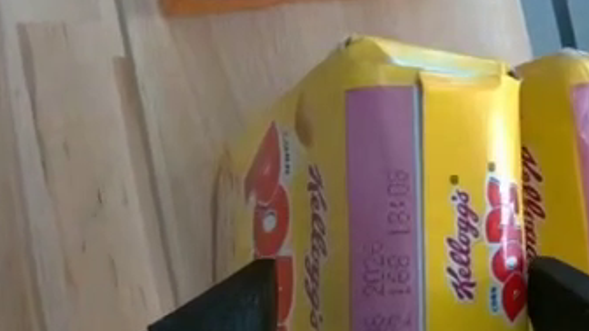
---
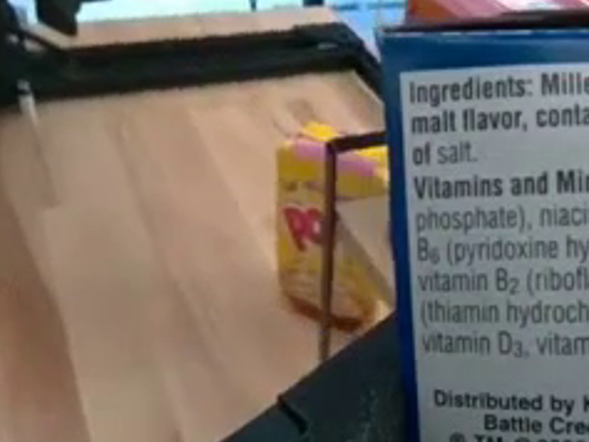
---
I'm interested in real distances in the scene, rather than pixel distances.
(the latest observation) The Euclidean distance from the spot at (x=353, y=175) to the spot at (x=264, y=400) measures 14.2 cm.
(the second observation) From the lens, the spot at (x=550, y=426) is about 7.7 cm away.
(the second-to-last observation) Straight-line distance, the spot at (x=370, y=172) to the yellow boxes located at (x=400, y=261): 1.6 cm.
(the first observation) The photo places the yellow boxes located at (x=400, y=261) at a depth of 9.2 cm.
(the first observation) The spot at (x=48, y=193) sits 32.7 cm from the camera.
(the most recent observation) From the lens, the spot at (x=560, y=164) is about 7.5 cm away.
